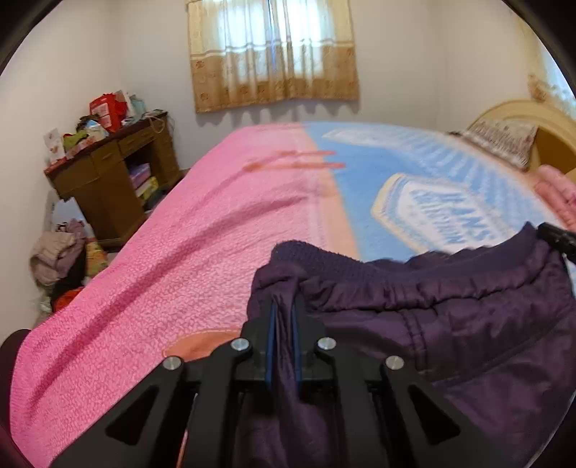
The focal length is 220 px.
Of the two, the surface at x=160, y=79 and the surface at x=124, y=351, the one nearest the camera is the surface at x=124, y=351.
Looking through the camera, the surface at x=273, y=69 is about 1.5 metres away.
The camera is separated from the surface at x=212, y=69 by 1.4 metres.
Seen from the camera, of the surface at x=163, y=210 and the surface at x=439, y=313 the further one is the surface at x=163, y=210.
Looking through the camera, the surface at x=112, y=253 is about 1.3 metres away.
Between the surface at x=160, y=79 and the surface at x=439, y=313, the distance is 2.5 metres.
